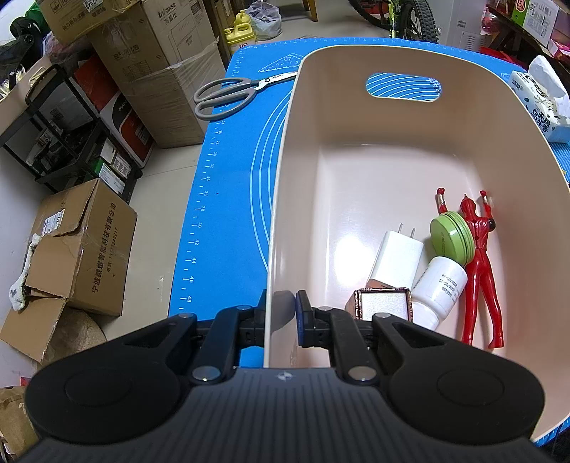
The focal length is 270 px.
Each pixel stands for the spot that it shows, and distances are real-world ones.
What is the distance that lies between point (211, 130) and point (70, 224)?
0.617 meters

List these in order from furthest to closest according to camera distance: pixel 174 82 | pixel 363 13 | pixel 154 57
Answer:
pixel 363 13 → pixel 174 82 → pixel 154 57

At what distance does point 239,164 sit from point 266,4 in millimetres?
1617

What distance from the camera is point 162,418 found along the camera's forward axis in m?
0.039

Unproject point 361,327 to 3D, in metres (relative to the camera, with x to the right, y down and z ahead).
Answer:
(0.028, 0.036, 0.093)

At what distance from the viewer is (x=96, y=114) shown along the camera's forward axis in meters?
0.671

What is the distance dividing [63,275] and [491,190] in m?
0.896

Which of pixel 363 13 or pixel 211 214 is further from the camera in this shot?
pixel 363 13

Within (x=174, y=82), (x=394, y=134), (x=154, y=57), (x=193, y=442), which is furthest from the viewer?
(x=174, y=82)

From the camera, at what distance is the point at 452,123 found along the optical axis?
23.1 cm

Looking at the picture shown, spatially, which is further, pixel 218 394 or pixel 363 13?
pixel 363 13

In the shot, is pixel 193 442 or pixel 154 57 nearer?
pixel 193 442

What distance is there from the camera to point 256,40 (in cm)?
130.2

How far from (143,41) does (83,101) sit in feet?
0.927

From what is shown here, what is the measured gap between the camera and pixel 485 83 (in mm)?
171

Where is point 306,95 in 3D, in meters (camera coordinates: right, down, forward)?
(0.017, -0.111, 0.195)

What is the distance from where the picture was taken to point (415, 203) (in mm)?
240

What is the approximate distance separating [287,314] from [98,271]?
749mm

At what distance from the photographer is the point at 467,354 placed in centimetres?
5.5

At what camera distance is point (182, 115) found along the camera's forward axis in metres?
0.840

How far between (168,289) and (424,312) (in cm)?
72.7

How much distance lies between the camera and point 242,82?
358 mm

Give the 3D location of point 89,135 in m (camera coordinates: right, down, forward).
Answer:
(-0.664, -0.327, 0.672)
